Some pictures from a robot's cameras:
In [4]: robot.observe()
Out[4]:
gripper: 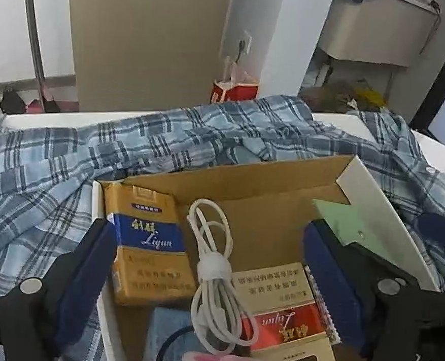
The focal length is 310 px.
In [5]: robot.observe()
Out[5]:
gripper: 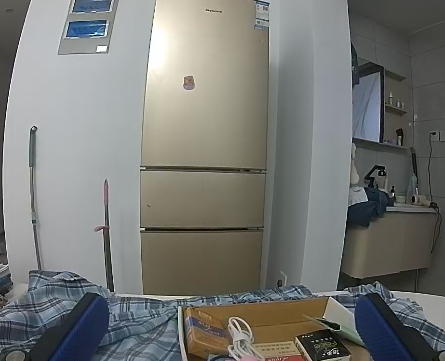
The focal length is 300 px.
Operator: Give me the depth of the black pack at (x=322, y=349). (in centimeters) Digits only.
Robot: 28.1
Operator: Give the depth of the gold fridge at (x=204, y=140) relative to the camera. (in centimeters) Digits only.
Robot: 119.2
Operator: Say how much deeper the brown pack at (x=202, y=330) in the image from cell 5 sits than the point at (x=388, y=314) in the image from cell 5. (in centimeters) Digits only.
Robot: 25.4
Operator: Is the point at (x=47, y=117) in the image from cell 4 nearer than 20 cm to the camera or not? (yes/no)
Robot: No
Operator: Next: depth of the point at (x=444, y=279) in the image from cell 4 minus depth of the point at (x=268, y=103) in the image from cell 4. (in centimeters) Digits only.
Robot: -14.3
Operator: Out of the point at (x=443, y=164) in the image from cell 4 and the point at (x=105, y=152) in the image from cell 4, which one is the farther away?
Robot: point at (x=443, y=164) in the image from cell 4
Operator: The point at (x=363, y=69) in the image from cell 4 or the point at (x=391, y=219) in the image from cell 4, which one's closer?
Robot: point at (x=391, y=219) in the image from cell 4
